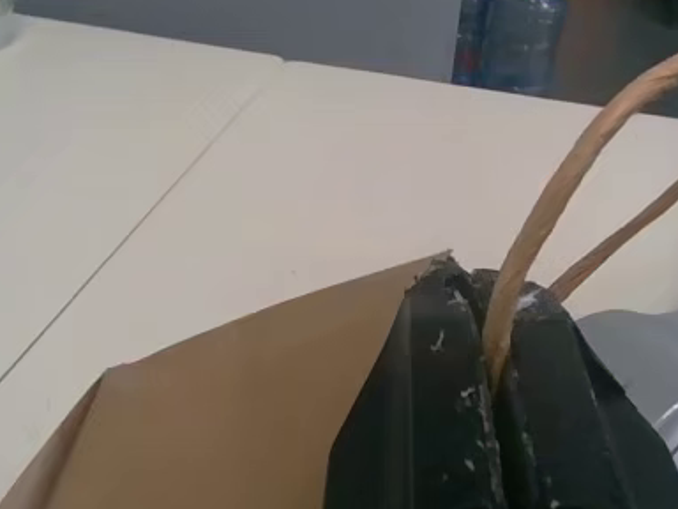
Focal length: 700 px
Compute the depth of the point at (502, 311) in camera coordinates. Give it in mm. About 75 mm.
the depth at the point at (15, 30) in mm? 710 mm or so.
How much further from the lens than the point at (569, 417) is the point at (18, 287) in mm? Estimated 353 mm.
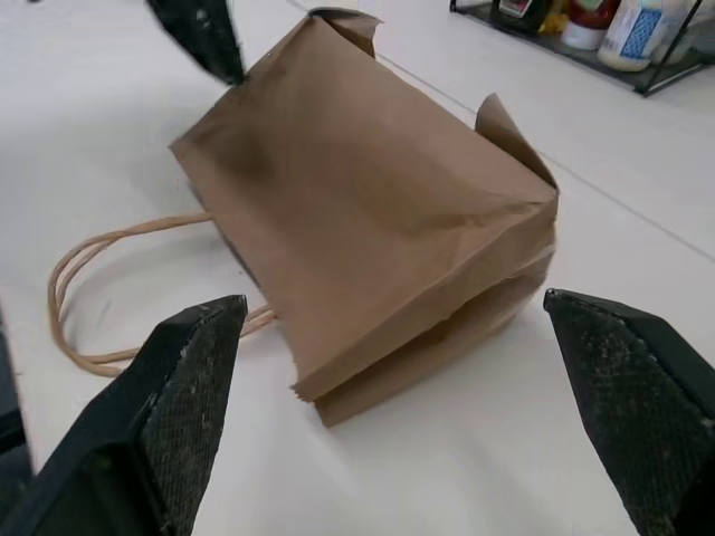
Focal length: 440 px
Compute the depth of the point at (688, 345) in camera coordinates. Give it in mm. About 69 mm.
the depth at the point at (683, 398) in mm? 61 mm or so.
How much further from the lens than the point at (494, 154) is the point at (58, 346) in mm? Estimated 30 mm.
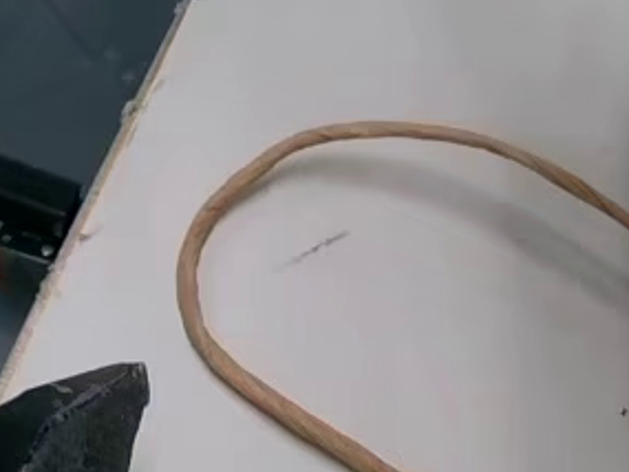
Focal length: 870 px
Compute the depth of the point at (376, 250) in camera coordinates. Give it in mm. About 177 mm.
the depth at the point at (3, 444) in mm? 76 mm or so.
